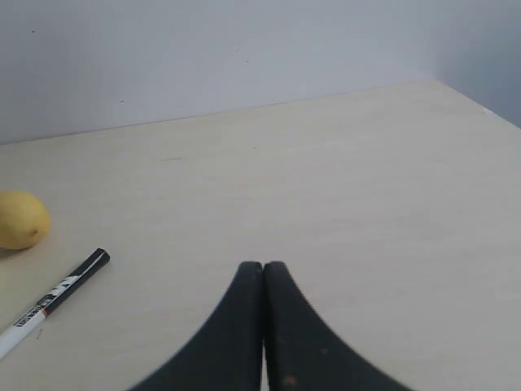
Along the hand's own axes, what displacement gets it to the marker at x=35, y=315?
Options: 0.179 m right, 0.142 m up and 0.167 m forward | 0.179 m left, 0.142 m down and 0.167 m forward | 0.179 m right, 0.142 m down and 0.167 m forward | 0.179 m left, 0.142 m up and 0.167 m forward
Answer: 0.179 m left, 0.142 m down and 0.167 m forward
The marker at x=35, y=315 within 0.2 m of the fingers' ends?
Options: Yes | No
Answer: No
